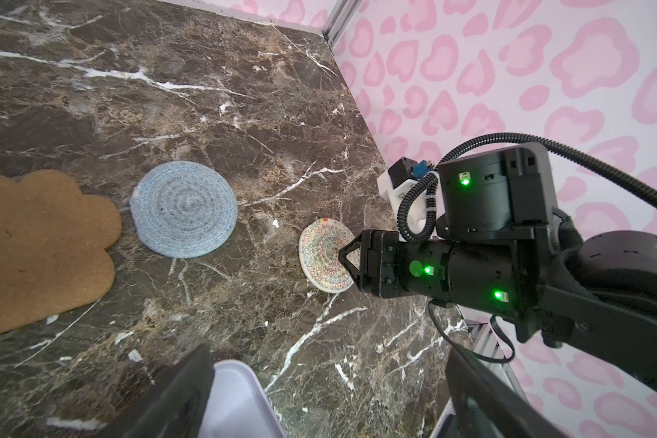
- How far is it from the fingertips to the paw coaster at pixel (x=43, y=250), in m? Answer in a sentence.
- The distance from the fingertips to the paw coaster at pixel (x=43, y=250) is 0.262 metres.
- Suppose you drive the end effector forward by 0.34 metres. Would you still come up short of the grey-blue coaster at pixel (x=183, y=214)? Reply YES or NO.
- NO
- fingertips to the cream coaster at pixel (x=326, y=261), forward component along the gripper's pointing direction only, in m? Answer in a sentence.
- Along where the gripper points, the separation between its tips and the cream coaster at pixel (x=326, y=261) is 0.228 metres.
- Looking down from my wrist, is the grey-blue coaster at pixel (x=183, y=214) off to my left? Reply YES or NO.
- YES
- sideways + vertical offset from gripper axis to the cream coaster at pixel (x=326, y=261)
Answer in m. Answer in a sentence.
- The sideways and vertical offset from the gripper's axis to the cream coaster at pixel (x=326, y=261) is 0.001 metres right and 0.122 metres down.
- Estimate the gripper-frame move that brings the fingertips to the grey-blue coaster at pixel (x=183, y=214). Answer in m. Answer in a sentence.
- In the end effector's own frame, reaching the grey-blue coaster at pixel (x=183, y=214) takes a move of 0.156 metres left, 0.030 metres down and 0.185 metres forward.
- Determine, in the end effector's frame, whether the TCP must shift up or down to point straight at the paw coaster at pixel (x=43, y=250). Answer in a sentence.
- In the tool frame, pointing straight at the paw coaster at pixel (x=43, y=250) requires the gripper to move down.
